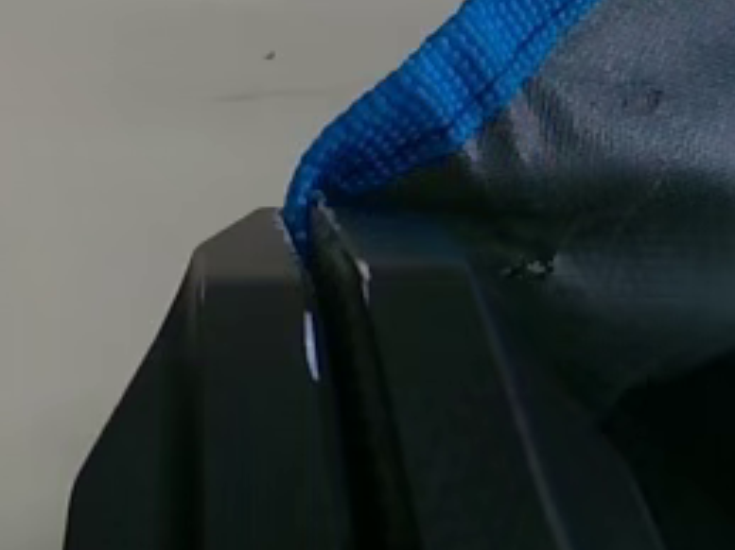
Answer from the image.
Which has the larger depth value, point (568, 248) or point (205, 92)?
Point (205, 92).
Which has the larger depth value, point (526, 165) or point (225, 290)?
Point (526, 165).
Which has the larger depth value, point (631, 228) or point (251, 273)?
Point (631, 228).
